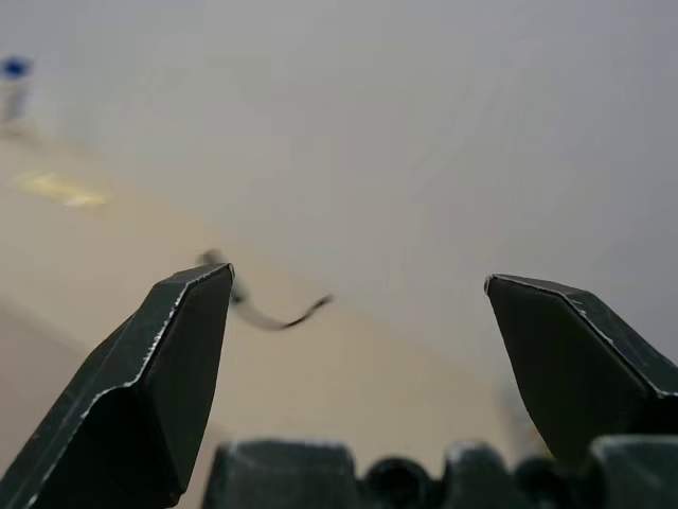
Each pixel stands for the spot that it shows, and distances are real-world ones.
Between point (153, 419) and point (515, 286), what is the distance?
0.245ft

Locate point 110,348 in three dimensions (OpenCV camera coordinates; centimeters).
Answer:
(-3.3, 1.4, 6.2)

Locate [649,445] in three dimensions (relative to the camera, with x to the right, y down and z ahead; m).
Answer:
(0.039, 0.024, 0.051)

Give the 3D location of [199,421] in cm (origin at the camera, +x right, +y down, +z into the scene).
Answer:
(-2.5, 3.1, 7.7)

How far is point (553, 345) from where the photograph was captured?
0.251ft

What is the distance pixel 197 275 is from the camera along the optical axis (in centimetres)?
8.3

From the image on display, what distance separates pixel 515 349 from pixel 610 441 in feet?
0.13

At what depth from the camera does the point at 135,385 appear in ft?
0.18

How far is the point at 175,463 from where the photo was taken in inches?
2.55

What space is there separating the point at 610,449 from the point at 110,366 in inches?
2.63

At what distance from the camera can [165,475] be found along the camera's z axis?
65mm

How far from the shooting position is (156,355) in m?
0.06

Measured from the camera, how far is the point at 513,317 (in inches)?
3.65

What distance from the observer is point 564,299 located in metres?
0.07

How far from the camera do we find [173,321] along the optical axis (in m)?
0.07
